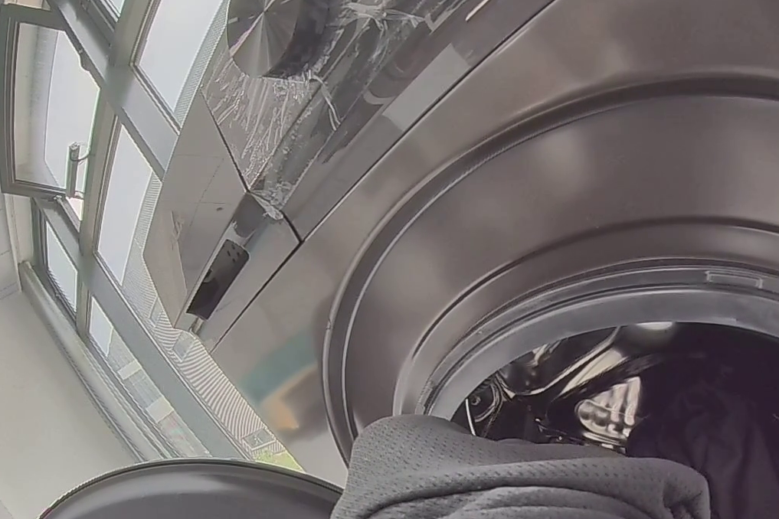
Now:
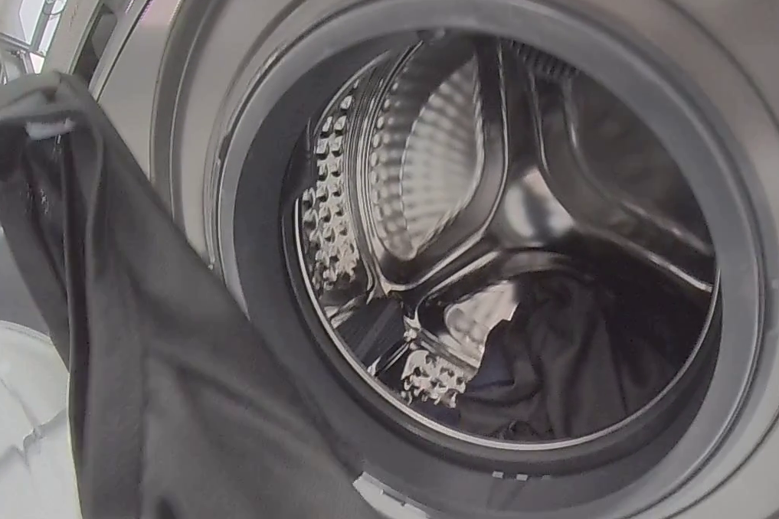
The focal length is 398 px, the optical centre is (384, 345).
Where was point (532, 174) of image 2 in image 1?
hidden
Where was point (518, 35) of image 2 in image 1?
[773, 333]
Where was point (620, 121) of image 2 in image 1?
hidden
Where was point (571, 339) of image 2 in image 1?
[733, 450]
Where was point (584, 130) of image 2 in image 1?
hidden
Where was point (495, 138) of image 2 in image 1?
hidden
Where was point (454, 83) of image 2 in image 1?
hidden
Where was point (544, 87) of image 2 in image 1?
hidden
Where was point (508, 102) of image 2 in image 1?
hidden
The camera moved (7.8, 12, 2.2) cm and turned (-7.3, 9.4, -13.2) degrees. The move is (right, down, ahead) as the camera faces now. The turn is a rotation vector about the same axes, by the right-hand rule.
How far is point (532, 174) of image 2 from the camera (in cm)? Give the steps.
In image 1: hidden, so can't triangulate
Estimated depth ≈ 38.0 cm
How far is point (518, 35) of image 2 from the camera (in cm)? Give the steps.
In image 1: (773, 333)
Lens distortion: too large to triangulate
Estimated depth ≈ 11.3 cm
